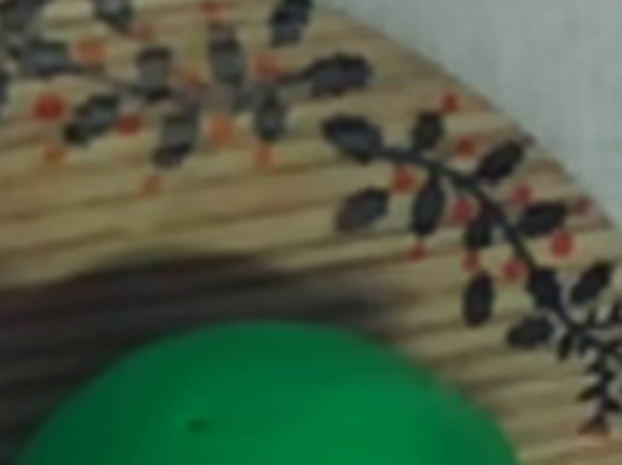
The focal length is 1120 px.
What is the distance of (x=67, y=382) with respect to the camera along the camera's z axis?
159mm

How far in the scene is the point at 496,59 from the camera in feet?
0.609

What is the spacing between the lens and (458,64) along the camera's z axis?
0.600 ft

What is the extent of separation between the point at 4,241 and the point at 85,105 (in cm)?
2.2

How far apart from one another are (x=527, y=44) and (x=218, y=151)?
0.060 m

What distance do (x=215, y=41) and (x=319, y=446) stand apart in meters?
0.069

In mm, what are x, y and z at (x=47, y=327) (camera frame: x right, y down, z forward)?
(-38, 13, 157)

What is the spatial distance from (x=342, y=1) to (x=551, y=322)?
2.44 inches

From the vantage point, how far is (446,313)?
17.7 centimetres

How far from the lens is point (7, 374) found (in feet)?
0.513

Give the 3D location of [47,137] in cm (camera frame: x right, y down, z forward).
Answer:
(-3.6, -1.4, 15.2)

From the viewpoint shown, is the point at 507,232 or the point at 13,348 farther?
the point at 507,232

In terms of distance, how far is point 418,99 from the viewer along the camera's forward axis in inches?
6.67

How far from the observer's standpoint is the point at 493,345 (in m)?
0.180

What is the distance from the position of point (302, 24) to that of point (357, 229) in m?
0.032

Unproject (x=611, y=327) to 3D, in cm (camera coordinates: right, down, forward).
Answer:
(5.1, 1.6, 18.6)

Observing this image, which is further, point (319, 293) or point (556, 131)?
point (556, 131)

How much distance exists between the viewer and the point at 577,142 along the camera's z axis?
19.4cm

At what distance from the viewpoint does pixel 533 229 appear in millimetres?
178

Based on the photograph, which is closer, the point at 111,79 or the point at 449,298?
the point at 111,79

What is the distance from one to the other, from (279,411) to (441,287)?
0.216ft
